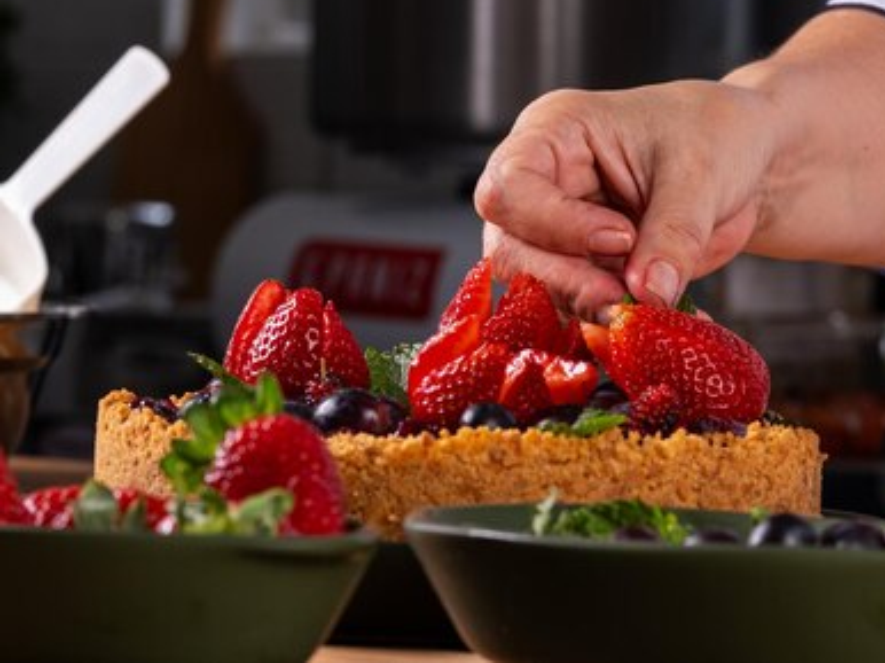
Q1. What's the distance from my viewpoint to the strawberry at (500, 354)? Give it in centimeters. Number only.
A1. 118.5

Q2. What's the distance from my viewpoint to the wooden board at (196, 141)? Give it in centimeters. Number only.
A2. 383.5

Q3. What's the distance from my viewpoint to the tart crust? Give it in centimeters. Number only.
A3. 113.9

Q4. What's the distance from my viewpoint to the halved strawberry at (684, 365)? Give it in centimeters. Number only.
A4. 119.5

